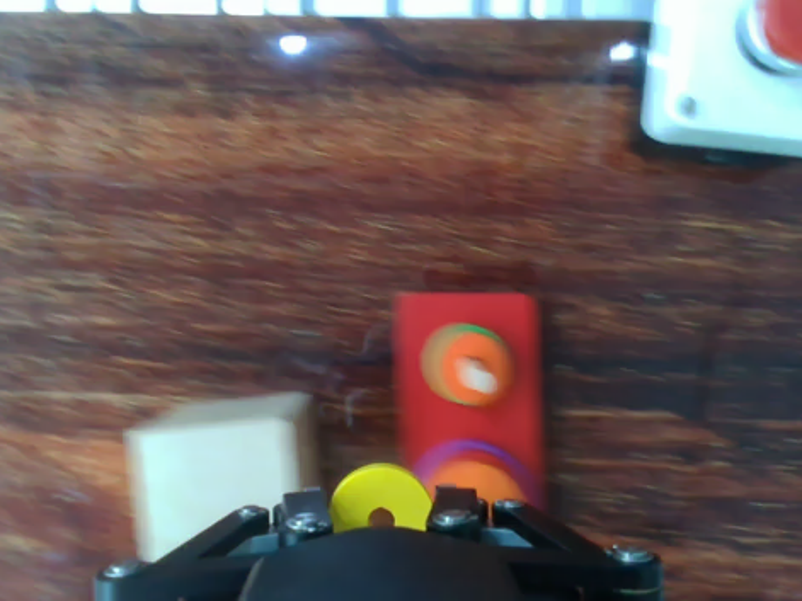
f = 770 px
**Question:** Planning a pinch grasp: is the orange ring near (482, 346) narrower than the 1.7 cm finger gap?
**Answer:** no

